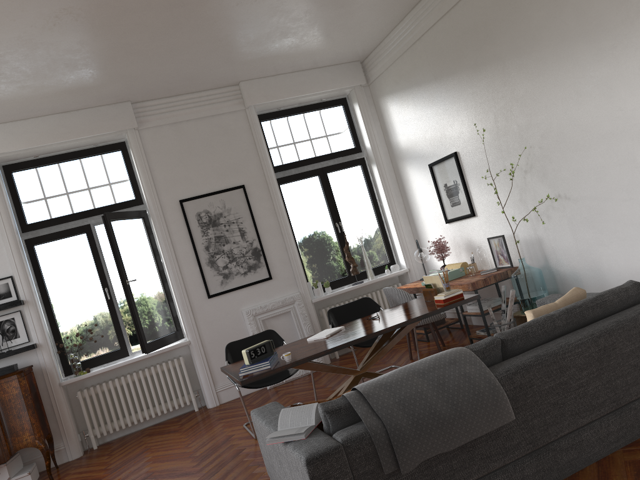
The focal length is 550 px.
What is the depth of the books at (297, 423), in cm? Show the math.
Opposite edges: (267, 443), (318, 403)
Actual size ≈ 34.0 cm
Size in the image = √((318 - 267)² + (443 - 403)²) = 65 px
Distance = focal length × actual size / size in the image = 550 × 34.0 / 65 = 287.7 cm
